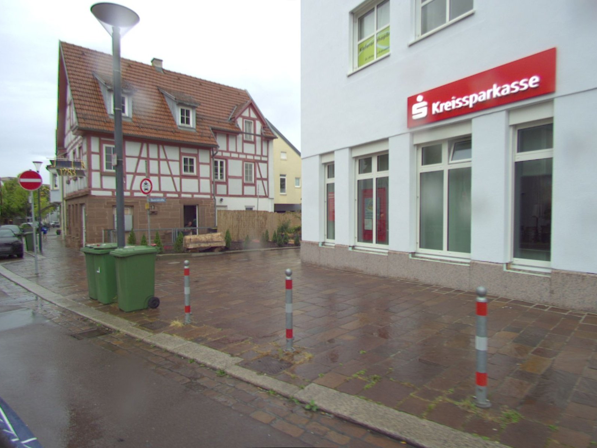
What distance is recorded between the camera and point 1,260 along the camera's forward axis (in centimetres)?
1686

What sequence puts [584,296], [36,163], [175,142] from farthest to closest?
[36,163] → [175,142] → [584,296]

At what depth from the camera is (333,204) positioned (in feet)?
37.7

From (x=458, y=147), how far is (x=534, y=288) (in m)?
3.10

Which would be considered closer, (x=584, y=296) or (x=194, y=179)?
(x=584, y=296)

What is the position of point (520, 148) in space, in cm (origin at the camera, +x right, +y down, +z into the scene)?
(381, -127, 644)

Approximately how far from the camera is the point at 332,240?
11.2 meters

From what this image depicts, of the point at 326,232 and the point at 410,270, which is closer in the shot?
the point at 410,270

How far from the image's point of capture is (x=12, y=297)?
7.62 meters

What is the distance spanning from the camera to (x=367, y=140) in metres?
9.44

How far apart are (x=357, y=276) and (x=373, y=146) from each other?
324 cm

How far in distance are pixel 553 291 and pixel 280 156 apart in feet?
111

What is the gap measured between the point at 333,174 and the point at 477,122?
517 centimetres

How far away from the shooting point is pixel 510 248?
21.5ft

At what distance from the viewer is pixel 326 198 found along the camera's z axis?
1134 centimetres

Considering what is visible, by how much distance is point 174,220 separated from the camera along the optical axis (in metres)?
19.6

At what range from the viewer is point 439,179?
8.26 m

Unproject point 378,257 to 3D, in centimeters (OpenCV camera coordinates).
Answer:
(195, 80, 912)

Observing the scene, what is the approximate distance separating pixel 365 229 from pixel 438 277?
2.79m

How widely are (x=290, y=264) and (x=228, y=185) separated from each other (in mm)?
13147

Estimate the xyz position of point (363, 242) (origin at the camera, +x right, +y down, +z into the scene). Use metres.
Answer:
(1.72, 0.47, 9.94)

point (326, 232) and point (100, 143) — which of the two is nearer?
point (326, 232)

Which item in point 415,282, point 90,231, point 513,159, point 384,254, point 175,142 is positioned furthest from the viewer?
point 175,142
